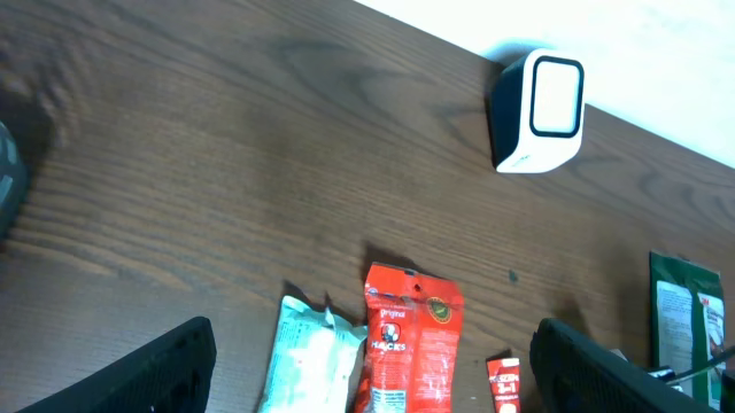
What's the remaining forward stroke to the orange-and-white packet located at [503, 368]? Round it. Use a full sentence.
The forward distance from the fingertips along the gripper's axis to the orange-and-white packet located at [503, 368] is 21 cm.
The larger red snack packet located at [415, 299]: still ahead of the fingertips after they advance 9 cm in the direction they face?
Yes
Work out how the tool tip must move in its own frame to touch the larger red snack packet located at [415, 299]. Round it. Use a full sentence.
Move 4 cm to the right, 16 cm down and 21 cm forward.
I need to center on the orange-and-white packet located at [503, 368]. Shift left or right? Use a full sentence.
Relative to the gripper, the orange-and-white packet located at [503, 368] is on the right.
